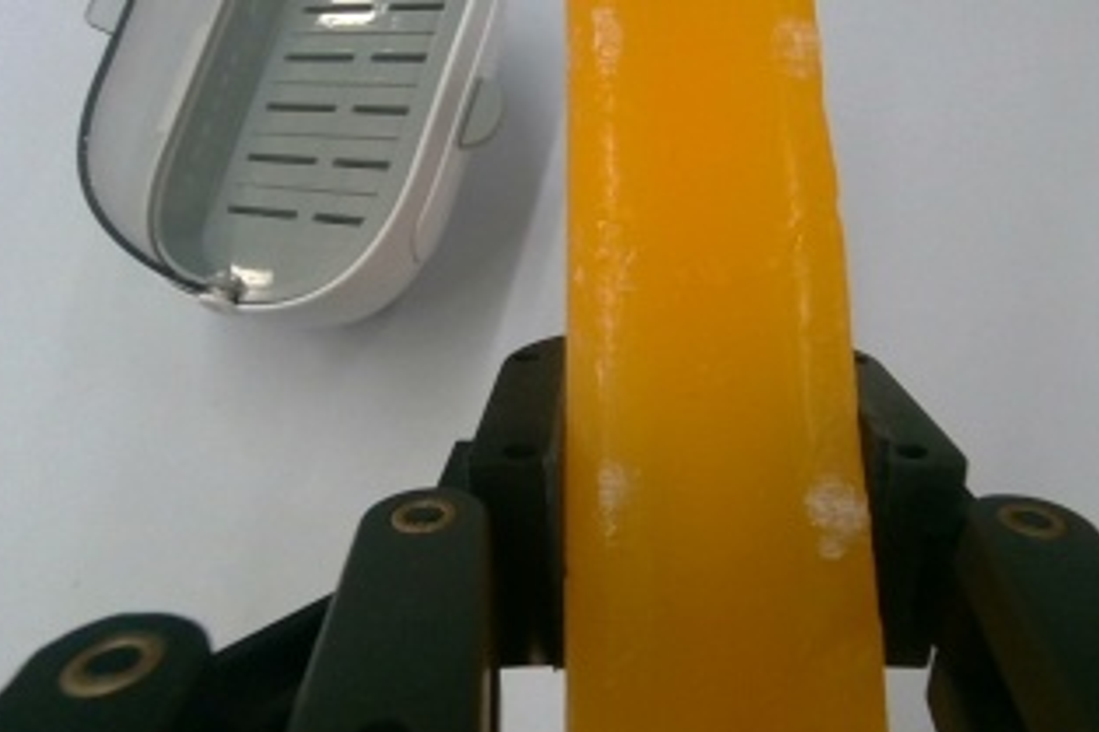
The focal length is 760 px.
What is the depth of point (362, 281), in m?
0.194
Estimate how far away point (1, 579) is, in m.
0.221
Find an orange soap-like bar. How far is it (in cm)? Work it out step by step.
Pixel: (722, 621)
Edges: (567, 422), (854, 418)
Apparent span = sqrt((854 - 567)^2 + (422 - 418)^2) = 287 px
Real span: about 3.3 cm
Depth = focal length * real span / apparent span = 760 * 3.3 / 287 = 8.7 cm
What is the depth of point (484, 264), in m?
0.232
